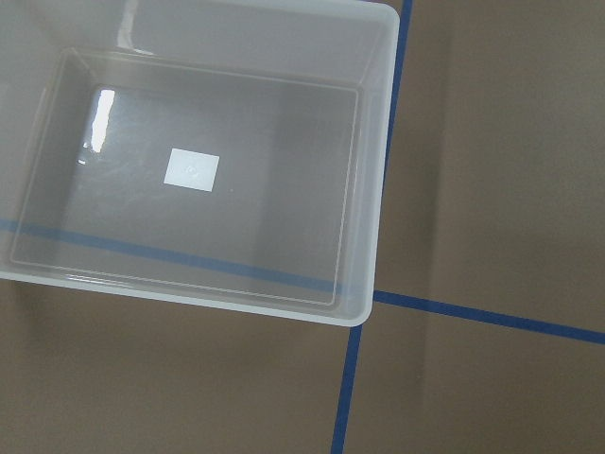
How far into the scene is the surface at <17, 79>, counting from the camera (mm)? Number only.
375
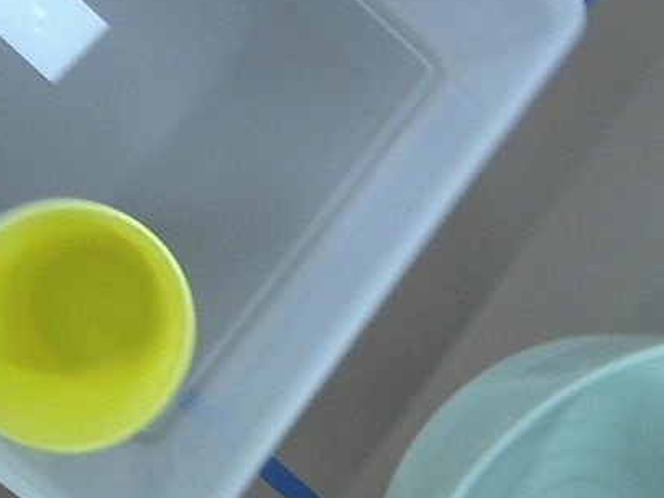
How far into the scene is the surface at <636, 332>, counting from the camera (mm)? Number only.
382
